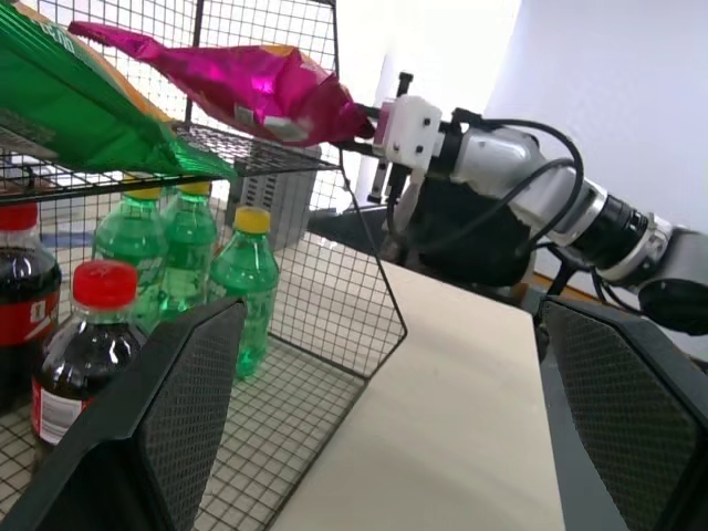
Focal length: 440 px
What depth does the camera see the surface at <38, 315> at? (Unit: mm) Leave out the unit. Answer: 280
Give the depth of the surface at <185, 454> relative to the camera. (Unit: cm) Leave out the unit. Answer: 6.8
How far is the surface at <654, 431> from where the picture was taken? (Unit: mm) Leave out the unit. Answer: 64
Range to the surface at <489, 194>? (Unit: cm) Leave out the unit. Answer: 38.0
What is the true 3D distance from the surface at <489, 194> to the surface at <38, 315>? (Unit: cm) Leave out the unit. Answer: 35.6
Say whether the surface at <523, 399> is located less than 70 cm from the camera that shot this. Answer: Yes
